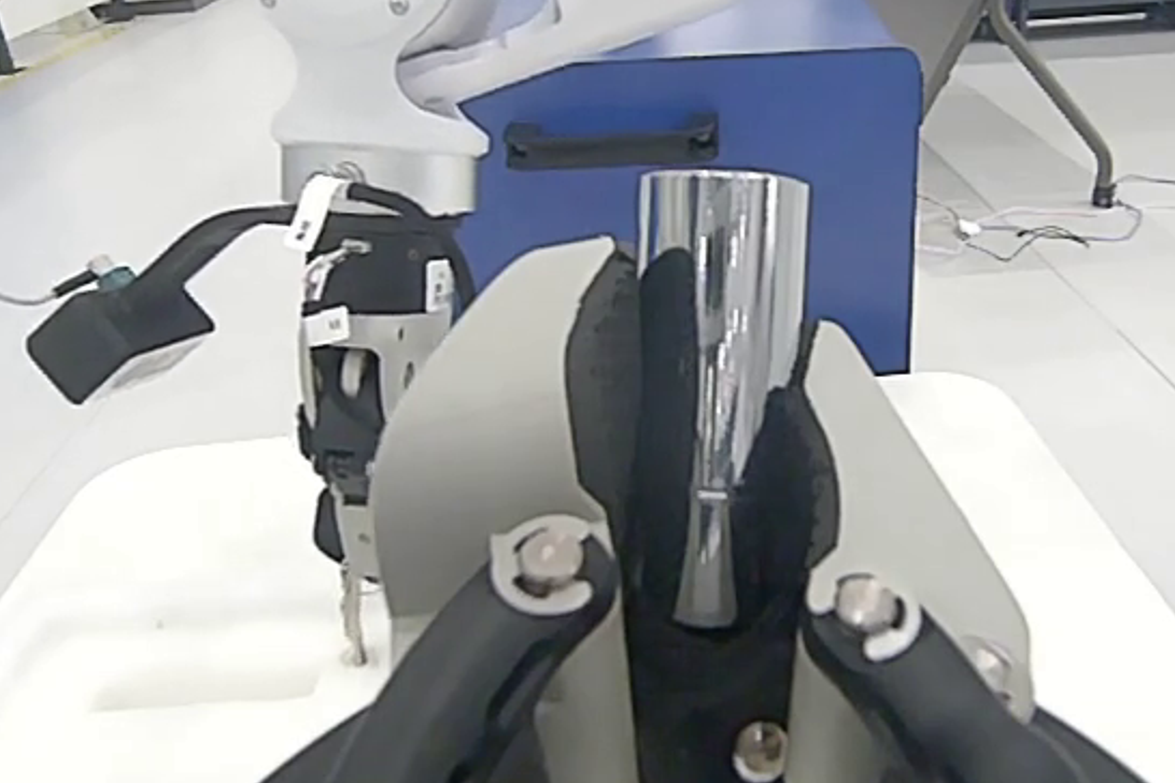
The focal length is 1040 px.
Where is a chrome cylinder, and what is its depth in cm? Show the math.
Location: (730, 263)
Endpoints: (707, 629), (726, 169)
Span in pixels = √((726 - 707)² + (629 - 169)²) = 460 px
True span ≈ 5.4 cm
Depth = focal length × true span / span in pixels = 1040 × 5.4 / 460 = 12.2 cm
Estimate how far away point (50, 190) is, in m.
3.21
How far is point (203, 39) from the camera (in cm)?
515.5
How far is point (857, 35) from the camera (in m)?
0.72
